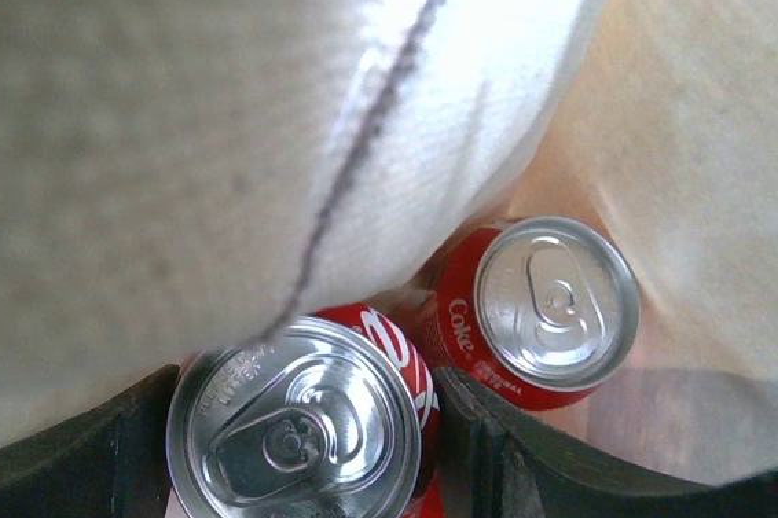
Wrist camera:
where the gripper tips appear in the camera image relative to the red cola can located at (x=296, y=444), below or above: above
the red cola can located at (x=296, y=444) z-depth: 11.4 centimetres
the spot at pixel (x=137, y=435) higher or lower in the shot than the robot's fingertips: lower
